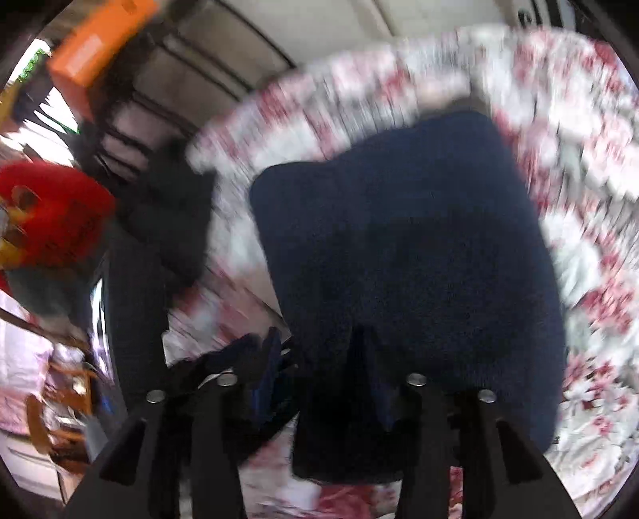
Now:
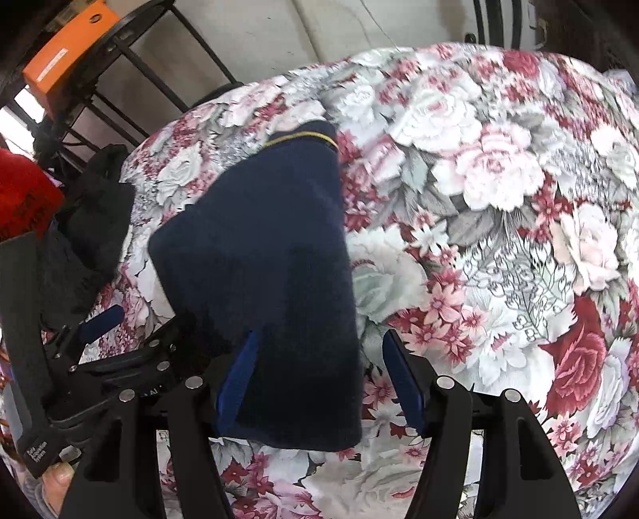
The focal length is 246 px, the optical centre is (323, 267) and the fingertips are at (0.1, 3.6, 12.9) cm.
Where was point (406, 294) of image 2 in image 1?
[590, 277]
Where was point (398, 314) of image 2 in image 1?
[587, 296]
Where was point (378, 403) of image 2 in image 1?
[574, 383]
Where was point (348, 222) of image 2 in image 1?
[534, 206]
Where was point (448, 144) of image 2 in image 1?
[586, 132]
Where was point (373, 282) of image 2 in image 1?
[565, 266]
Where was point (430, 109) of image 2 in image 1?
[563, 97]
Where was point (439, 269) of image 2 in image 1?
[606, 252]
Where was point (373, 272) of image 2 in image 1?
[564, 256]
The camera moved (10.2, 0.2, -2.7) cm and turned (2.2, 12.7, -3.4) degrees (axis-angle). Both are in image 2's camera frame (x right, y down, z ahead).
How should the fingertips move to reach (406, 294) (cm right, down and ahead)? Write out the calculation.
Match in image 1: (590, 277)
Lens distortion: too large to triangulate
Depth by eye ≈ 15.4 cm
Right of the camera ≈ 5.4 cm
Down from the camera ≈ 1.8 cm
Offset = (right, down, depth) - fingertips = (5.4, 1.8, 15.4) - (0.1, 3.6, 12.9) = (5.3, -1.8, 2.5) cm
If I closed now, would that point be between the fingertips? no
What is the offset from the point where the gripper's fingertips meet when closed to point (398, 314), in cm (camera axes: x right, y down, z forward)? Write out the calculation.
Match in image 1: (587, 296)
Lens distortion: too large to triangulate
Depth by eye ≈ 15.3 cm
Right of the camera ≈ 4.9 cm
Down from the camera ≈ 3.0 cm
Offset = (right, down, depth) - fingertips = (4.9, 3.0, 15.3) - (0.1, 3.6, 12.9) = (4.8, -0.6, 2.4) cm
If I closed now, would that point be between the fingertips? no
